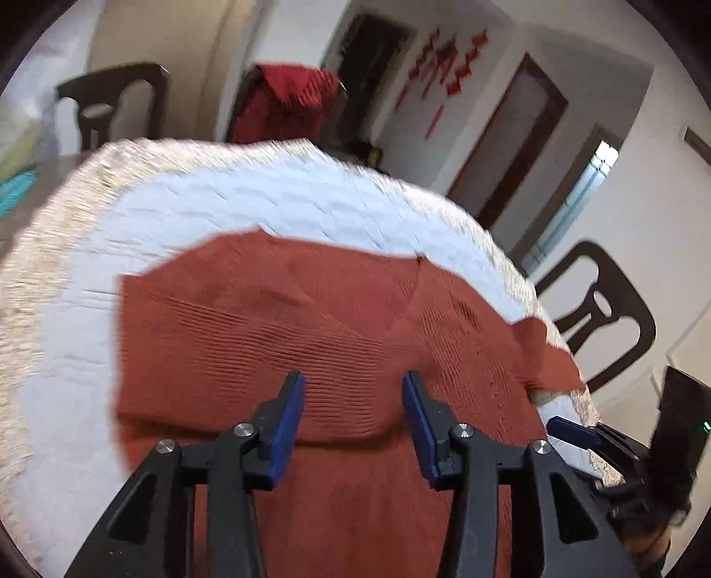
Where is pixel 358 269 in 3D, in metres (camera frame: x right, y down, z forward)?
(0.007, -0.036, 0.271)

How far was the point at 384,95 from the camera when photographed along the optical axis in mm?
2684

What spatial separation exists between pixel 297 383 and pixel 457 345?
186mm

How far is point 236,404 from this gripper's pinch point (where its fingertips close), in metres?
0.07

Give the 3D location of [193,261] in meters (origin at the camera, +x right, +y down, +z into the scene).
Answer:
(-0.128, -0.035, 0.196)

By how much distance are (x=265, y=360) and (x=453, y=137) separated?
2.48m

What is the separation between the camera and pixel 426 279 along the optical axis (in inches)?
11.78

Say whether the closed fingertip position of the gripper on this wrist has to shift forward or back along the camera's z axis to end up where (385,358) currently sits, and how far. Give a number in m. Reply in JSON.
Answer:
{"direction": "forward", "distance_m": 0.076}

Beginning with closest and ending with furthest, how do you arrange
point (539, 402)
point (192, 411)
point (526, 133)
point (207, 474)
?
point (207, 474) < point (192, 411) < point (539, 402) < point (526, 133)

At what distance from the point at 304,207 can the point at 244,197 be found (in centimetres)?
7.7

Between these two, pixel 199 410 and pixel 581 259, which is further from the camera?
pixel 581 259

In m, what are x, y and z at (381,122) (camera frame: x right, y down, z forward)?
(0.390, -2.316, 2.892)

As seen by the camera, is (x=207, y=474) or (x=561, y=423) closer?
(x=207, y=474)

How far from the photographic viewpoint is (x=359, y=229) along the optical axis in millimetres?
335

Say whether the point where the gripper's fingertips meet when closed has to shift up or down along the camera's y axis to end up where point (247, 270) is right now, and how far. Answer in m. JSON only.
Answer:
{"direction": "up", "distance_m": 0.063}

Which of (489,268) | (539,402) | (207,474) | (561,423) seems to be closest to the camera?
(207,474)

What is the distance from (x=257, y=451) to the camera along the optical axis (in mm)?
69

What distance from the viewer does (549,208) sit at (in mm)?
2159

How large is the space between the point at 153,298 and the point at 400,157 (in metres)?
3.02

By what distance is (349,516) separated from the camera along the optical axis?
11.7cm

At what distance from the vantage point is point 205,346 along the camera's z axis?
0.508 ft

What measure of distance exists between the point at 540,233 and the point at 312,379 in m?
3.08

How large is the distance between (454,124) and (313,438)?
2.57 meters

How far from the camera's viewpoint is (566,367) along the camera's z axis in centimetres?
30.5

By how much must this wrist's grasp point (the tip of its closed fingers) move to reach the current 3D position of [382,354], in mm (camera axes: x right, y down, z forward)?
(24, 3, 79)

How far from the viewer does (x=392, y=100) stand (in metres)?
2.65

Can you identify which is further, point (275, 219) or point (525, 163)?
point (525, 163)
